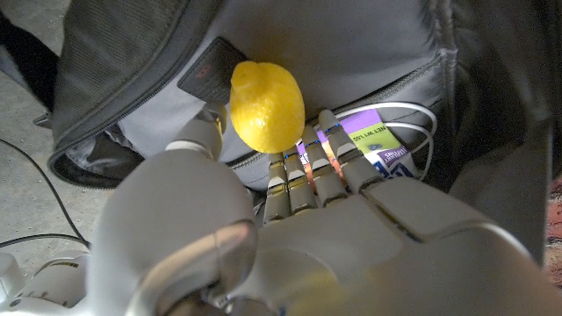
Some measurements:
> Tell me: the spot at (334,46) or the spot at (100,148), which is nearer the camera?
The spot at (334,46)
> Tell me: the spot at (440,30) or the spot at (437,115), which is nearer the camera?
The spot at (440,30)
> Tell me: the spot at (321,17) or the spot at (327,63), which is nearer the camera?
The spot at (321,17)
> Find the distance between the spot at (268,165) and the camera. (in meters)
0.267 metres
